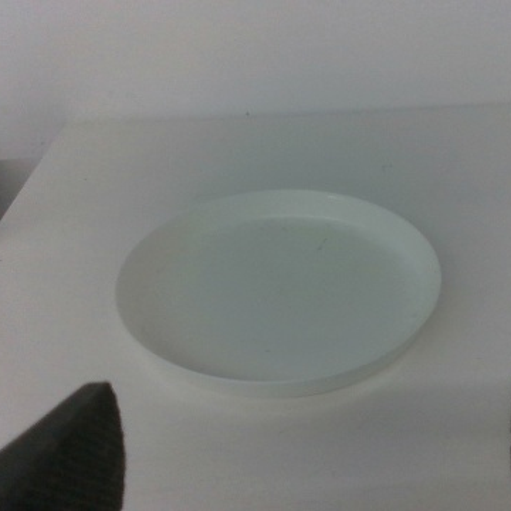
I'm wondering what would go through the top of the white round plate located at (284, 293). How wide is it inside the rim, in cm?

18cm

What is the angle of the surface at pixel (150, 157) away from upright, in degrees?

90 deg

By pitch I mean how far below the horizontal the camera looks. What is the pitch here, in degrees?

33 deg

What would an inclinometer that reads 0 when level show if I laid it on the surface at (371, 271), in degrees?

2 deg

